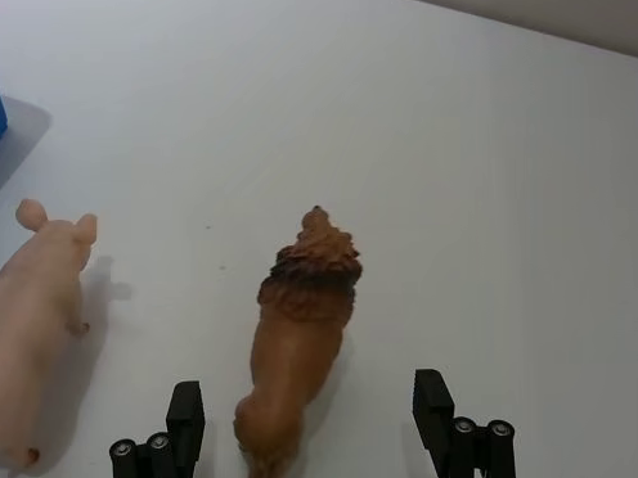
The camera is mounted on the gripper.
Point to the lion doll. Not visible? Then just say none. (299, 339)
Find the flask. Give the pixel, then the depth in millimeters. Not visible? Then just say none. none
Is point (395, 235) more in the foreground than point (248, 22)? yes
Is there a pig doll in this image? yes
